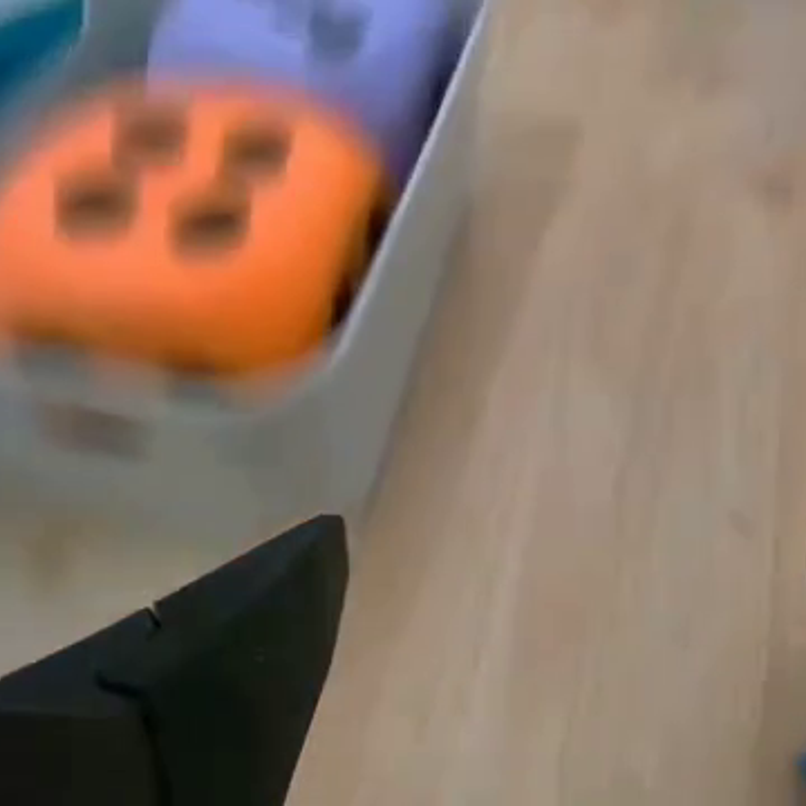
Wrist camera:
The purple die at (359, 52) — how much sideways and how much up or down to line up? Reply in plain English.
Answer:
Slide 50 mm left and 80 mm up.
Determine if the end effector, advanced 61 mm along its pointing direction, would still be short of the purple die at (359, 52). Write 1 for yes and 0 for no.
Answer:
1
